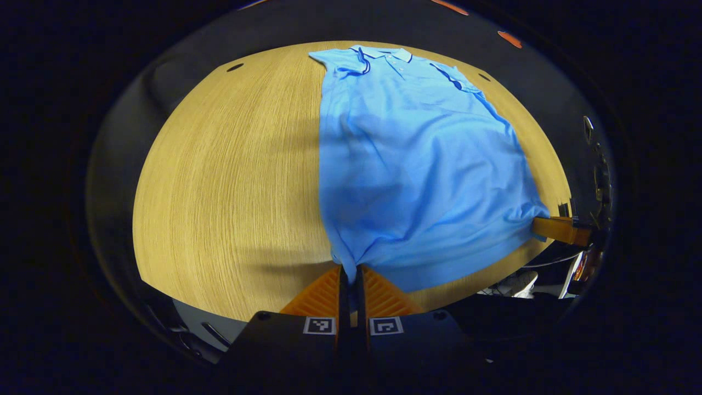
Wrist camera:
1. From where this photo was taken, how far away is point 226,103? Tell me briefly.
Approximately 20.5 centimeters.
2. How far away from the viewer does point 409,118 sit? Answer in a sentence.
It's 19.5 centimeters away.
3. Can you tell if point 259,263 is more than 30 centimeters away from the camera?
no
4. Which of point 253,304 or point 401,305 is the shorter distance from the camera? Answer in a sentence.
Point 401,305 is closest.
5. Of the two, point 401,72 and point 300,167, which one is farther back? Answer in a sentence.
Point 401,72 is further.
